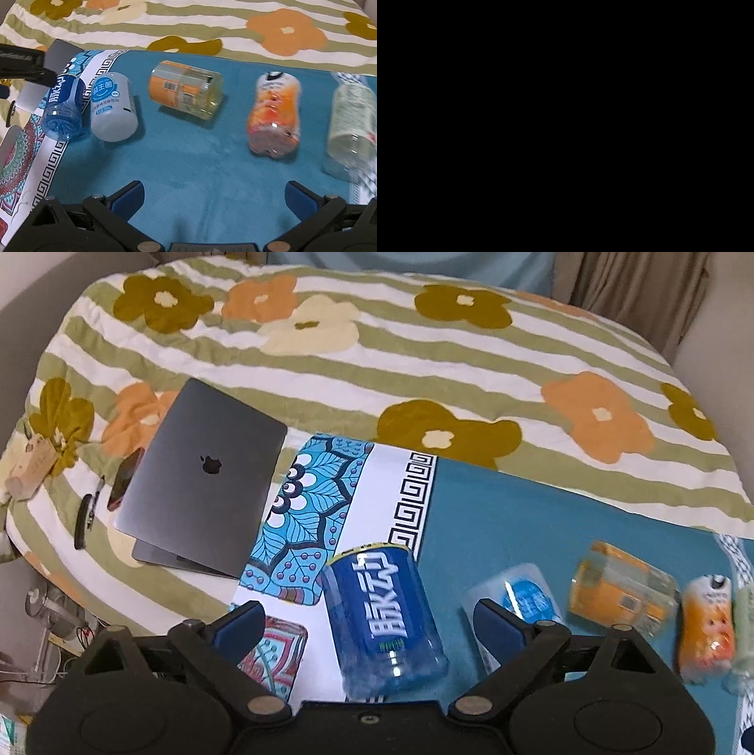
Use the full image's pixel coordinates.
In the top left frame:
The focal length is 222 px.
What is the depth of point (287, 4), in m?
0.781
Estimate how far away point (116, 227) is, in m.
0.066
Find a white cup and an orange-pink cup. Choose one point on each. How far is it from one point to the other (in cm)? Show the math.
White cup: pixel (113, 111), depth ≈ 23.8 cm
Orange-pink cup: pixel (276, 117), depth ≈ 21.9 cm
Difference across the image ≈ 18.0 cm
Depth difference = 23.8 − 21.9 = 1.9 cm
Total distance = √(difference across the image² + depth difference²) = √(18.0² + 1.9²) = 18.1 cm
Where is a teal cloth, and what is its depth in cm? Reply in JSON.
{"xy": [193, 156], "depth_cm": 26.7}
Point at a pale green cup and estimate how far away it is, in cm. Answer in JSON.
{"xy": [353, 117], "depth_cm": 21.3}
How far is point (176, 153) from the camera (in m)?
0.270
